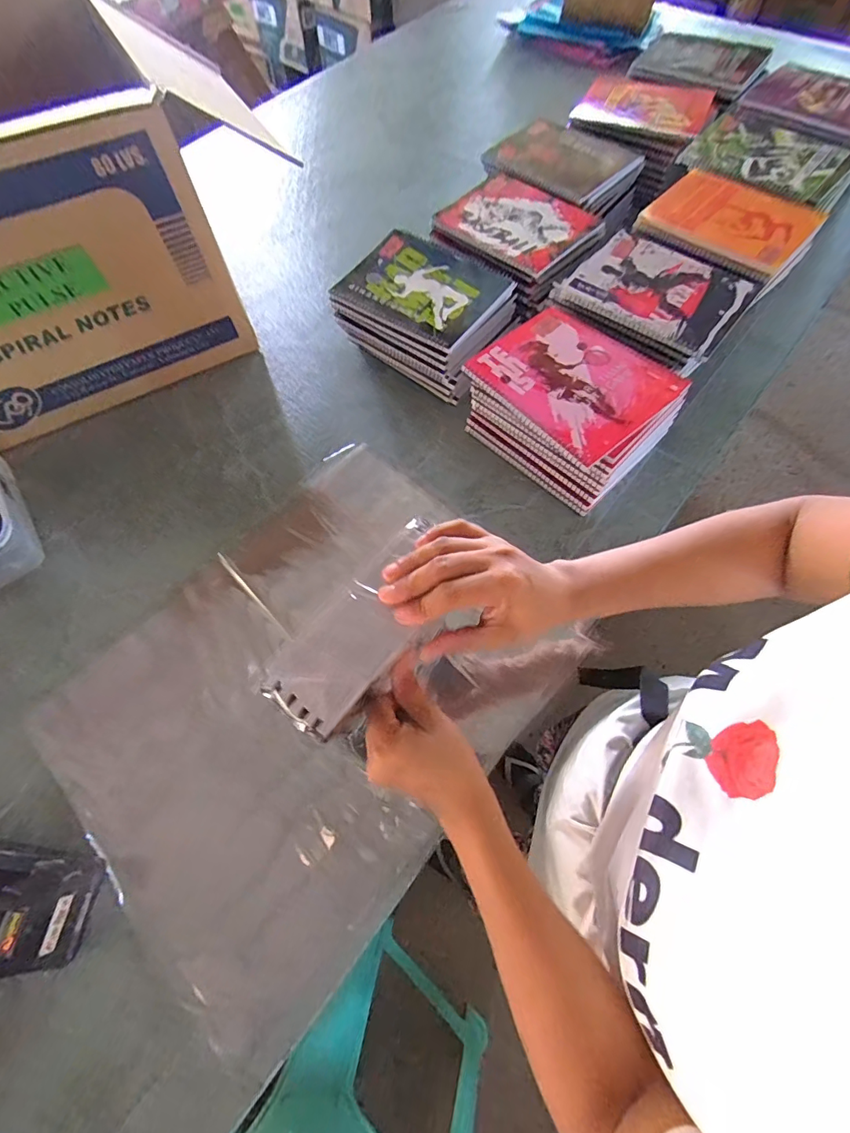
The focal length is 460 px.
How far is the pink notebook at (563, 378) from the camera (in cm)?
51.4
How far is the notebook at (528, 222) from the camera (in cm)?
61.9
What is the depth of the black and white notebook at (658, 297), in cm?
55.3
